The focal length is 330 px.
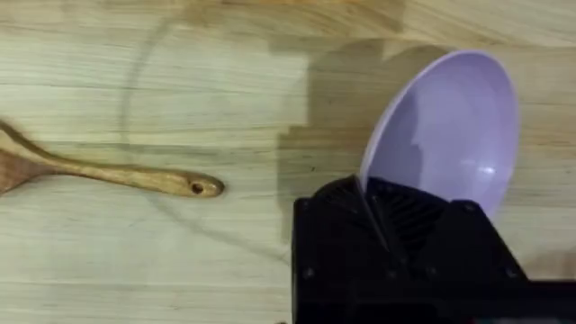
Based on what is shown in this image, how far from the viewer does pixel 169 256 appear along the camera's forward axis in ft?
1.00

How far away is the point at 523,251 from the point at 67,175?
421mm

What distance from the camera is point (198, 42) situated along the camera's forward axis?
26.1 centimetres

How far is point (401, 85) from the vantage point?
272 millimetres

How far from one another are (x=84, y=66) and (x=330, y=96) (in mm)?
201

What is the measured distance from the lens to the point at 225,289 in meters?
0.31

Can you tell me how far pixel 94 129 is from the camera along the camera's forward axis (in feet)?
0.91

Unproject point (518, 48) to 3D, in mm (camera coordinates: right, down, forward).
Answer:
(189, -95, 266)

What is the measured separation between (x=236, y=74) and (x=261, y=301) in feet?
0.70

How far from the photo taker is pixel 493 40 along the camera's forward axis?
0.865ft

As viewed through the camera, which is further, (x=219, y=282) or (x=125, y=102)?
(x=219, y=282)

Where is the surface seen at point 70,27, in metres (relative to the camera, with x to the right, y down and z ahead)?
(-0.168, -0.108, 0.257)

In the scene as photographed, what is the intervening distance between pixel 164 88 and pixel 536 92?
31.0cm

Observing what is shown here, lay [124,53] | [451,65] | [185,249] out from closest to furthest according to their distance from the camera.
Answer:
[451,65] < [124,53] < [185,249]

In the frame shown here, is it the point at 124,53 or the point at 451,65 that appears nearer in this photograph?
the point at 451,65

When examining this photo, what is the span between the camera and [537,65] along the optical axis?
0.27m

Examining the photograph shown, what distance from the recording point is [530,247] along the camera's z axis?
308 millimetres
